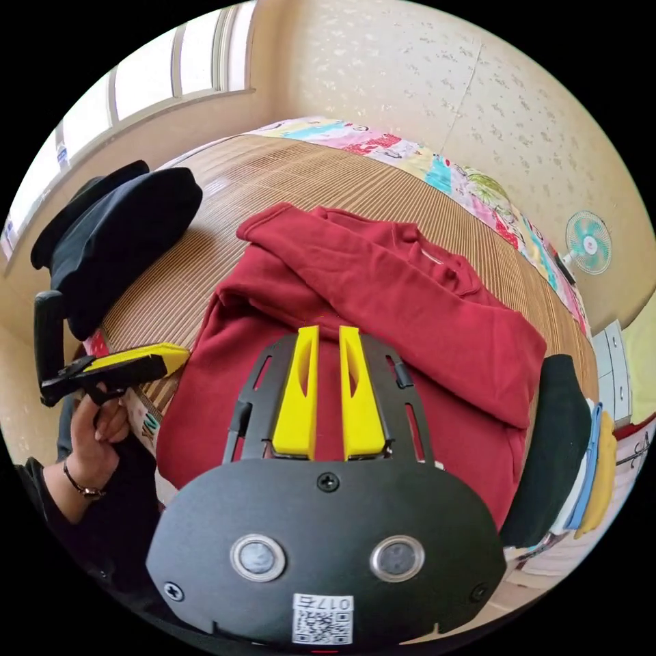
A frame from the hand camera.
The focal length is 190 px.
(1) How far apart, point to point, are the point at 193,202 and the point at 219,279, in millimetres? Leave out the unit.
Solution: 172
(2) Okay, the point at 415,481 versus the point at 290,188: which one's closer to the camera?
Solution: point at 415,481
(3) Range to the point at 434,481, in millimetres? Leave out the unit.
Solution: 42
